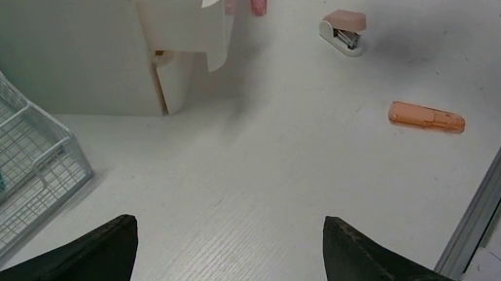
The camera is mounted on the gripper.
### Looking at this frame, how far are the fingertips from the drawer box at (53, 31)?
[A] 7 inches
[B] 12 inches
B

